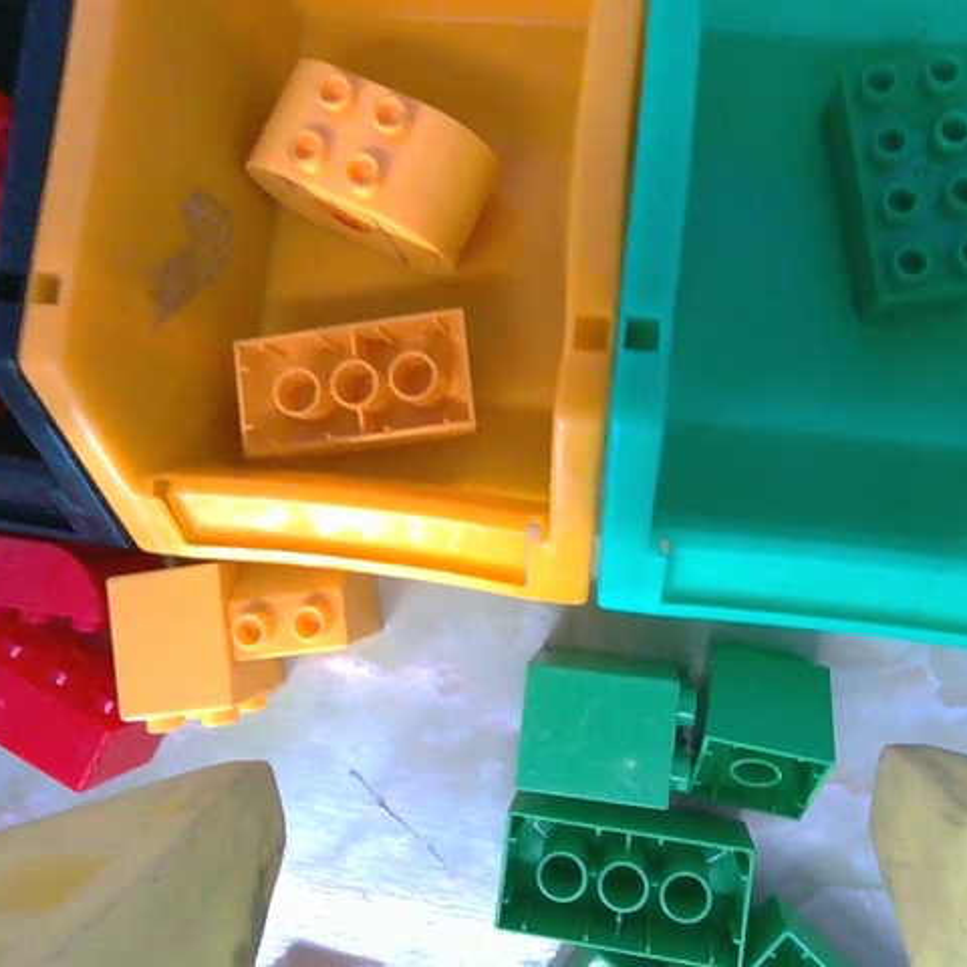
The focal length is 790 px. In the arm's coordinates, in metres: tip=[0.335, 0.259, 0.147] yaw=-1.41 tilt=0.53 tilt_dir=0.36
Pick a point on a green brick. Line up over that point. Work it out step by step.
Green brick: at (603, 740)
Spot straight below the gripper: (625, 664)
Offset right in the image ≈ -0.006 m
Offset up in the image ≈ -0.017 m
Image right, in the arm's axes = (cos(yaw), sin(yaw)) = (cos(-1.41), sin(-1.41)) = (0.160, -0.987)
Image up, in the arm's axes = (-sin(yaw), cos(yaw)) = (0.987, 0.160)
Move = offset right × image right + offset up × image up = -0.006 × (0.160, -0.987) + (-0.017) × (0.987, 0.160) = (-0.018, 0.003) m
Goal = tip + move = (0.335, 0.259) + (-0.018, 0.003) = (0.317, 0.262) m
Length of the move = √((-0.018)² + 0.003²) = 0.018 m
Lined up before the move (within 0.02 m)? 0.018 < 0.02, so yes
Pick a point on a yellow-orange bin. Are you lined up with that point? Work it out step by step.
Yellow-orange bin: at (168, 260)
Spot straight below the gripper: (625, 664)
Offset right in the image ≈ -0.106 m
Offset up in the image ≈ 0.102 m
Image right, in the arm's axes = (cos(yaw), sin(yaw)) = (cos(-1.41), sin(-1.41)) = (0.160, -0.987)
Image up, in the arm's axes = (-sin(yaw), cos(yaw)) = (0.987, 0.160)
Move = offset right × image right + offset up × image up = -0.106 × (0.160, -0.987) + 0.102 × (0.987, 0.160) = (0.084, 0.121) m
Goal = tip + move = (0.335, 0.259) + (0.084, 0.121) = (0.419, 0.380) m
Length of the move = √(0.084² + 0.121²) = 0.147 m
Lined up (within 0.02 m)? 0.147 ≥ 0.02, so no
